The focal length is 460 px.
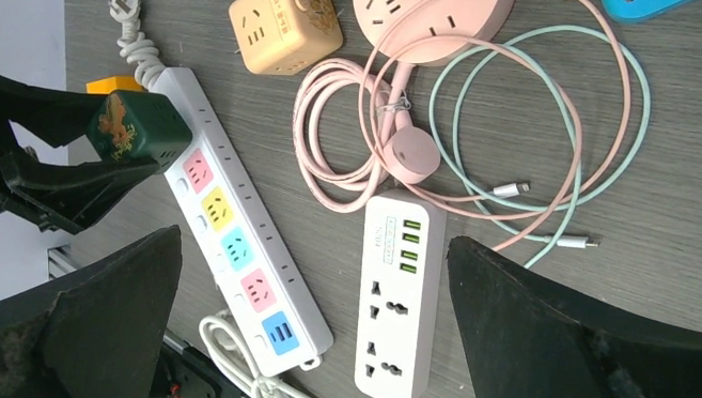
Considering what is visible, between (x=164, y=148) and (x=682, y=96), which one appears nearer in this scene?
(x=682, y=96)

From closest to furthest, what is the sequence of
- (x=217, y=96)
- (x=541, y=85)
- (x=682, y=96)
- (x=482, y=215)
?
(x=682, y=96) < (x=541, y=85) < (x=482, y=215) < (x=217, y=96)

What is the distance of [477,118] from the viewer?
308mm

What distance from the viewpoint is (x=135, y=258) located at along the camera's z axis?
0.11 metres

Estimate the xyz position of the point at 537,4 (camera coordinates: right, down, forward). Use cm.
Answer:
(11.0, -11.4, 27.6)

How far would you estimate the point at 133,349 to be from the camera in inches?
4.34

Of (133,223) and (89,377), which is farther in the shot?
(133,223)

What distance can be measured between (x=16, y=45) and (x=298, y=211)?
499 millimetres

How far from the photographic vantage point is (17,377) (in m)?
0.07

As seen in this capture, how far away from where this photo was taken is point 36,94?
32.6 cm

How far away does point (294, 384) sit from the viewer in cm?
44.9

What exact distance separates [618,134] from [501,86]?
0.07 meters

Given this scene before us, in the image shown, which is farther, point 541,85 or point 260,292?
point 260,292

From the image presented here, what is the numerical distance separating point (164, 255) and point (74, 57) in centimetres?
57.2

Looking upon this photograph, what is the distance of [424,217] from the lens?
308 millimetres

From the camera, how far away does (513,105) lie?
0.966ft

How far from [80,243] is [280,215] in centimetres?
40.6

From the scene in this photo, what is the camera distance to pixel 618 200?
273 millimetres

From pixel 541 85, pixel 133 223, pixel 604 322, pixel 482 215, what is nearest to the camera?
pixel 604 322

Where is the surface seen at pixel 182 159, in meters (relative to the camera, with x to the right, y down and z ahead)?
(-0.164, -0.038, 0.436)

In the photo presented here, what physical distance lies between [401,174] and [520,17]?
119 mm

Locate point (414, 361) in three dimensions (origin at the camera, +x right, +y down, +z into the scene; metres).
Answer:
(0.044, 0.115, 0.333)

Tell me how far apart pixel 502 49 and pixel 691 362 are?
9.38 inches
